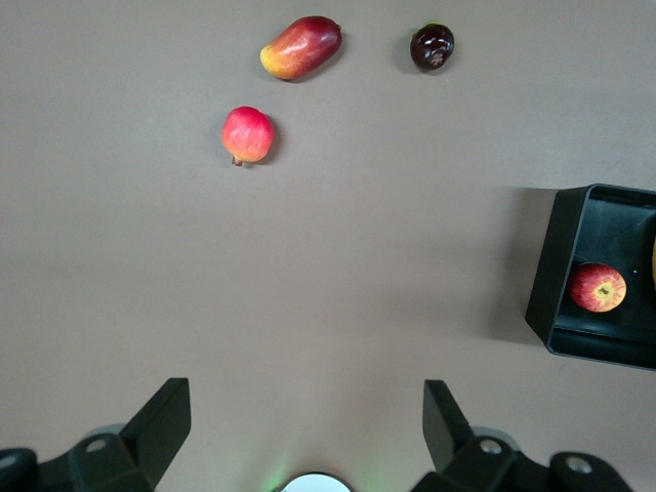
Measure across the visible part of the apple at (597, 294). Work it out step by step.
Physical size ≈ 7.1 cm
Edges: (597, 263), (597, 312)
Size in pixels = 312 - 263 = 49 px
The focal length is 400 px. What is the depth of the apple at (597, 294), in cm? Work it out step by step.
Depth = focal length · physical size / size in pixels = 400 · 7.1 / 49 = 58.0 cm
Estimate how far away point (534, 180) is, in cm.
61.6
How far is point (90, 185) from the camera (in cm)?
66.8
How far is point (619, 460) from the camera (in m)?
0.685
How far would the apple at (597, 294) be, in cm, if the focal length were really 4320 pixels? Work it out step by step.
Depth = focal length · physical size / size in pixels = 4320 · 7.1 / 49 = 626.0 cm
